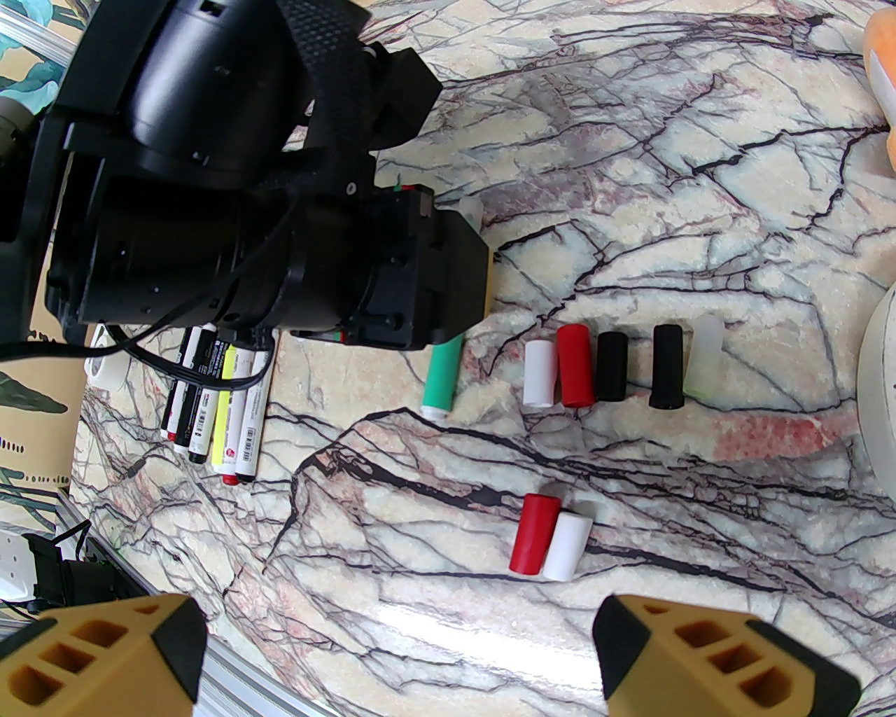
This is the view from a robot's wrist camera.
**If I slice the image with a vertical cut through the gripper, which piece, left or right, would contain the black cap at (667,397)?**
Right.

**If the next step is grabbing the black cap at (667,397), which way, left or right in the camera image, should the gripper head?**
Right.

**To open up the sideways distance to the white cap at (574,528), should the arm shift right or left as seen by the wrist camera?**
Left.

